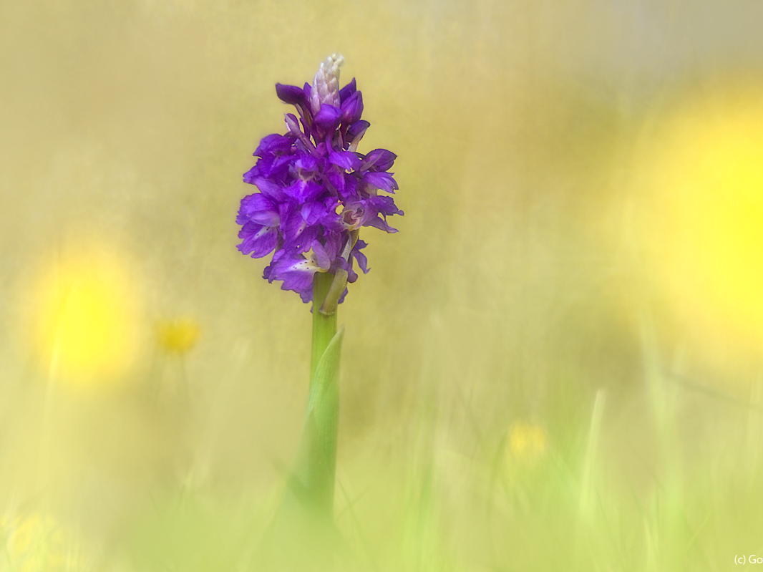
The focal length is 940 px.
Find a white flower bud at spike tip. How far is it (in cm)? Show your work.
Location: (326, 83)
Edge pixels: (315, 112), (336, 54)
Apparent size = sqrt((336 - 315)^2 + (112 - 54)^2) = 62 px
Physical size ≈ 1.4 cm
Distance = focal length * physical size / apparent size = 940 * 1.4 / 62 = 21.2 cm
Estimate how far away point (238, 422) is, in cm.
28.2
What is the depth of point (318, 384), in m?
0.212
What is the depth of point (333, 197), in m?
0.217
